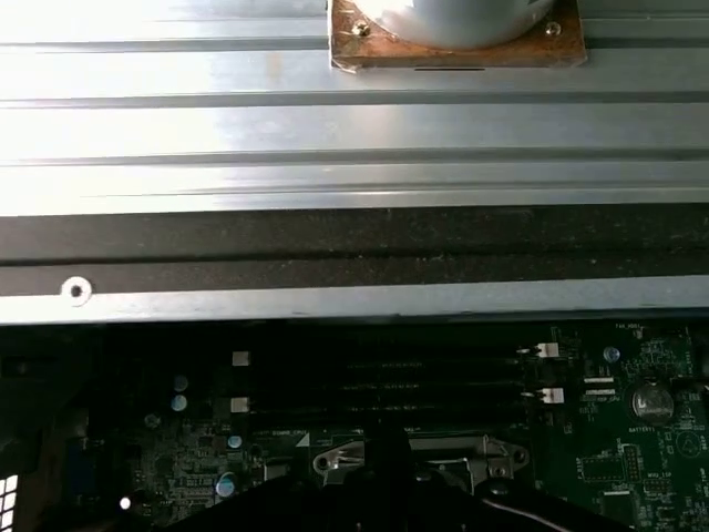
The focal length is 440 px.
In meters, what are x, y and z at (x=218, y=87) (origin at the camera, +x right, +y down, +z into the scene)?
(-0.084, -0.114, 0.269)

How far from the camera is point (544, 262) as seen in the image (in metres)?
0.075

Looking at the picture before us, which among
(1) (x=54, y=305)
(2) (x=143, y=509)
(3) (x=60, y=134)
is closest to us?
(1) (x=54, y=305)

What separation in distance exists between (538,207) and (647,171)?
241mm

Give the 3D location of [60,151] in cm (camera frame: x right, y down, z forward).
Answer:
(-17.6, -7.2, 25.9)

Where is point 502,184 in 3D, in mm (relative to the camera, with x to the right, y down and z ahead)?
(87, -52, 259)

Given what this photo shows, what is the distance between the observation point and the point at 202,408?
21.1 centimetres

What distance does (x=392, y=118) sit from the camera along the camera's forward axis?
0.876 feet

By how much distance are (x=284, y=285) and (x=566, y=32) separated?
0.945 feet

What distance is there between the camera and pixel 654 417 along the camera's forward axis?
208mm

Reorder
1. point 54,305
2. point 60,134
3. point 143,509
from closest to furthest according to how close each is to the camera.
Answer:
point 54,305
point 143,509
point 60,134

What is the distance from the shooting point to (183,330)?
21.8 centimetres

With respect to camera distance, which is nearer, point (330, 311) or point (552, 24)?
point (330, 311)

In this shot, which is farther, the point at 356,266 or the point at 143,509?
the point at 143,509

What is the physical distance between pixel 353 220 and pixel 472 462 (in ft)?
0.560

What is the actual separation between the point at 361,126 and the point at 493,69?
0.092 meters

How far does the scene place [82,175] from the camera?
256 mm

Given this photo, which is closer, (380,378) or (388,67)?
(380,378)

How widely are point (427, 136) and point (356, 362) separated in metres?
0.142

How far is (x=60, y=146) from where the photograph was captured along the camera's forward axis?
260mm

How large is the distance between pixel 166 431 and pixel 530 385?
0.177 metres

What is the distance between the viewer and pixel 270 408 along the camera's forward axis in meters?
0.209

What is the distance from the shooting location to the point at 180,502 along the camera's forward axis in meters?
0.202
